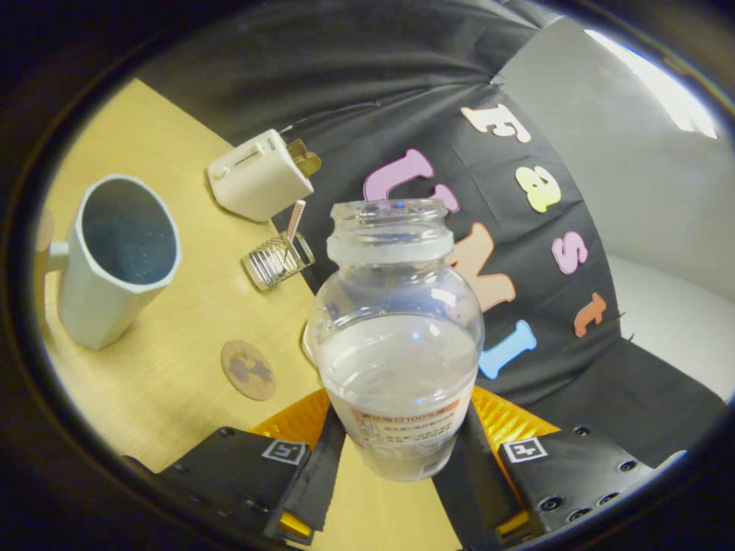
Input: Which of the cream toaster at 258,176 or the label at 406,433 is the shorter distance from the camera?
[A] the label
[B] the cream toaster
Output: [A] the label
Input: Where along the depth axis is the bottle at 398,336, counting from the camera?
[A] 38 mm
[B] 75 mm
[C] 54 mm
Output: [B] 75 mm
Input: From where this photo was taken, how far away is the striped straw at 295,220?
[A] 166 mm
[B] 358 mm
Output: [B] 358 mm
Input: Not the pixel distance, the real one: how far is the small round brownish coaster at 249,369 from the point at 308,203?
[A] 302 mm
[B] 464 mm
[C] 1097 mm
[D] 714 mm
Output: [D] 714 mm
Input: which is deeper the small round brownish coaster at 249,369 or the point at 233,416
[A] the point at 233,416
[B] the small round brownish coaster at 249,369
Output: [B] the small round brownish coaster at 249,369
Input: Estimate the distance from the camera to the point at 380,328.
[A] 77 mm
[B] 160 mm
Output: [A] 77 mm
